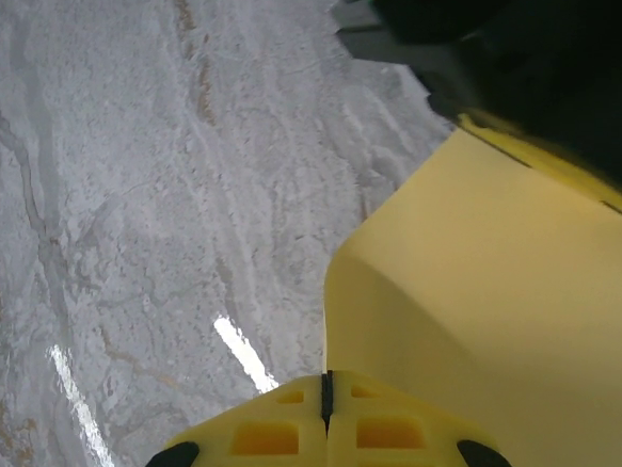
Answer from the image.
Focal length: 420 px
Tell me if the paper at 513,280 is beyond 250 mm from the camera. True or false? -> False
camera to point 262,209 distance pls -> The camera is 15.7 cm from point 262,209.
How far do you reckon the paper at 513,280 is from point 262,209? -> Straight line: 8.9 cm.
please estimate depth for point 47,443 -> That's 17.0 cm.
